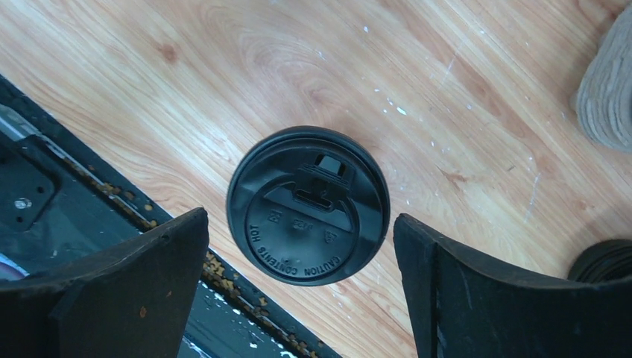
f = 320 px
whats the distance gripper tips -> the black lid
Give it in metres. 0.012
